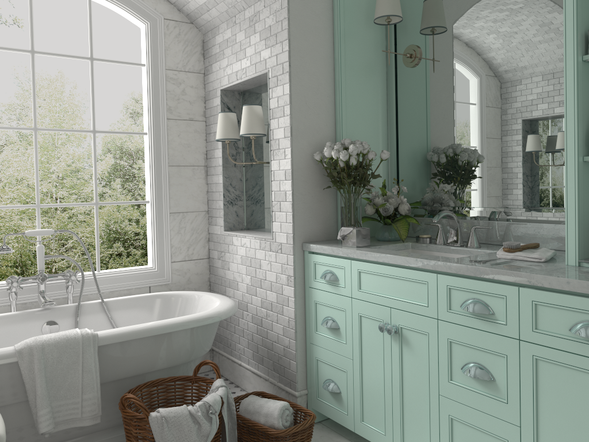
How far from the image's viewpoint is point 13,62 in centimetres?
783

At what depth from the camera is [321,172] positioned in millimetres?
3296

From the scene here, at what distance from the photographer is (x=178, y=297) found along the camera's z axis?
3.62 meters

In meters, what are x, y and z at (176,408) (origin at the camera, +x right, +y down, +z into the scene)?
(-0.53, 0.94, 2.30)

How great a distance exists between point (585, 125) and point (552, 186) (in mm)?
558

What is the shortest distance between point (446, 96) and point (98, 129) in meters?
6.88

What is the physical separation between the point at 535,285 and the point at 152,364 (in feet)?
6.65

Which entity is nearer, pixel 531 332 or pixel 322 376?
pixel 531 332

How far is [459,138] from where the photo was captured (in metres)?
3.08

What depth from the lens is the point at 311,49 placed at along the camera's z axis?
10.6 feet

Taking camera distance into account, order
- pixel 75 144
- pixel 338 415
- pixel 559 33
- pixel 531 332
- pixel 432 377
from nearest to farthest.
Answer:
1. pixel 531 332
2. pixel 432 377
3. pixel 559 33
4. pixel 338 415
5. pixel 75 144

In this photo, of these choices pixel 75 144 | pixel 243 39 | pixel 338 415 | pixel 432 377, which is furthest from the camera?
pixel 75 144

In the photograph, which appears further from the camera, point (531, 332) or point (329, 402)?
point (329, 402)

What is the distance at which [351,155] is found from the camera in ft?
9.80

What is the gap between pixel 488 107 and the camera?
291cm

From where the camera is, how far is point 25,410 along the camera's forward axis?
2.53m

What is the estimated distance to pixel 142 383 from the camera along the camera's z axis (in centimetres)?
287

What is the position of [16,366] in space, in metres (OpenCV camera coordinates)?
(-1.33, 0.80, 2.44)

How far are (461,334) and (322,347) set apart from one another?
1.05 m

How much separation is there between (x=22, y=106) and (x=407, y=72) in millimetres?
6740

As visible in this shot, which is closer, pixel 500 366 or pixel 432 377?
pixel 500 366

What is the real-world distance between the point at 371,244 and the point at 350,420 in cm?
101

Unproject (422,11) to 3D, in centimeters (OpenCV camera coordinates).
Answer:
(82, -121, 328)
